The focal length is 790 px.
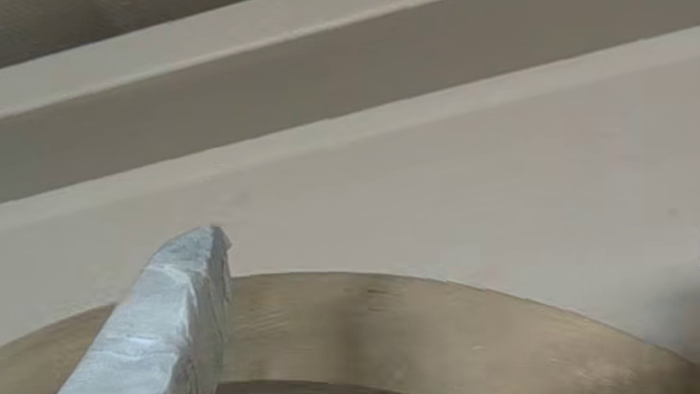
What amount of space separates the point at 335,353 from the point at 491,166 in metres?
0.052

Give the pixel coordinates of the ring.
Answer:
[481,350]

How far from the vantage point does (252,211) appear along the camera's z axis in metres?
0.179

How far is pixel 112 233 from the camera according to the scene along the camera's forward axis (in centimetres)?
18.4

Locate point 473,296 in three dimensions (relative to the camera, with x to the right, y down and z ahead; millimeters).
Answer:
(25, 20, 160)

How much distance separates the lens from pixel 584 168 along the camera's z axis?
0.165 metres

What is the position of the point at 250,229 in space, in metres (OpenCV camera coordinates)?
(-0.021, 0.007, 0.178)

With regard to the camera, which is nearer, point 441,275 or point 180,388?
point 180,388

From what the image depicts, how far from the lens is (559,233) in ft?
0.525

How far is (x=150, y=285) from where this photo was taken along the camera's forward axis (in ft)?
0.270

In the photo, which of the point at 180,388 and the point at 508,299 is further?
the point at 508,299

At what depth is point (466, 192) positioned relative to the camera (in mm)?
168

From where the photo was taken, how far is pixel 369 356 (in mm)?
157

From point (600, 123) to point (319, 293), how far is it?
0.070 m

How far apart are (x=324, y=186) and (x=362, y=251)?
0.018 metres

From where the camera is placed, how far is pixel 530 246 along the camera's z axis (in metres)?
0.160

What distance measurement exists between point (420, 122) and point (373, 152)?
0.040ft
